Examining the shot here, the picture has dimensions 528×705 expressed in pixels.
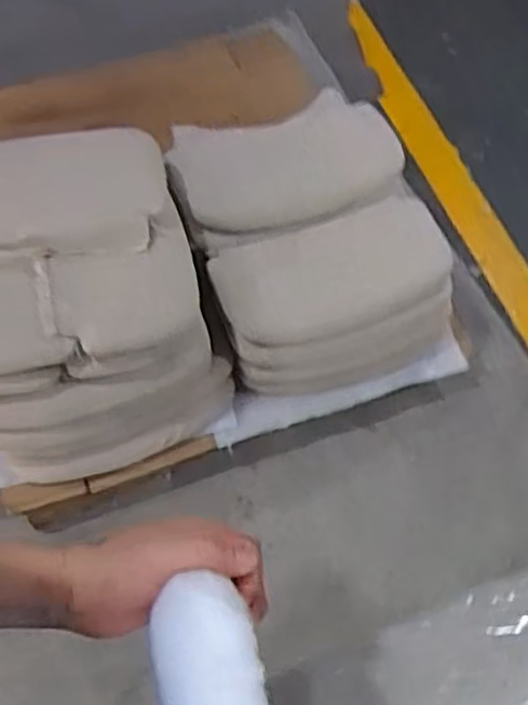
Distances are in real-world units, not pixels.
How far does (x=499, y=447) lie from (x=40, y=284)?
99.7cm

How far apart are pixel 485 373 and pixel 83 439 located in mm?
919

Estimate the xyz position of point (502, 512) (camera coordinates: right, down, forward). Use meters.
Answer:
(0.484, 0.324, 1.540)

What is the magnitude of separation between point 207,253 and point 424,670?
101.7 centimetres

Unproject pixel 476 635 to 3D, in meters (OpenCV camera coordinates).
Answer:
(0.195, 0.259, 0.683)

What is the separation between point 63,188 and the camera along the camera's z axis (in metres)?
1.333

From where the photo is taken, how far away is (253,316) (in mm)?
1488

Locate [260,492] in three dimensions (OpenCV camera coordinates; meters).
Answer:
(-0.007, 0.292, 1.584)

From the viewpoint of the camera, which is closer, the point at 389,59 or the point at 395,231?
the point at 395,231

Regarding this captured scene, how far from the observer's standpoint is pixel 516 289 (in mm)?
1952

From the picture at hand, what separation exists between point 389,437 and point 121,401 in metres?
0.629

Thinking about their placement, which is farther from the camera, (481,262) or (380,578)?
(481,262)

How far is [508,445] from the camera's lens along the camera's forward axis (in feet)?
5.450

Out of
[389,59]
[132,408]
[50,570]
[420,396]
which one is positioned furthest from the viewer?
[389,59]

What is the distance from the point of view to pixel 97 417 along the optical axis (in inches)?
53.34

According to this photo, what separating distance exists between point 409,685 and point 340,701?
0.064 metres

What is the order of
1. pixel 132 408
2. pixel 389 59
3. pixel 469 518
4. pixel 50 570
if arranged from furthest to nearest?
pixel 389 59 > pixel 469 518 > pixel 132 408 > pixel 50 570

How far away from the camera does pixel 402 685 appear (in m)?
0.661

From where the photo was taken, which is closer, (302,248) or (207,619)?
(207,619)

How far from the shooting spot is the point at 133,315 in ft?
4.259

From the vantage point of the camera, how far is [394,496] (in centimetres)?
159.6

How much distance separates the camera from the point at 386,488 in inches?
63.34
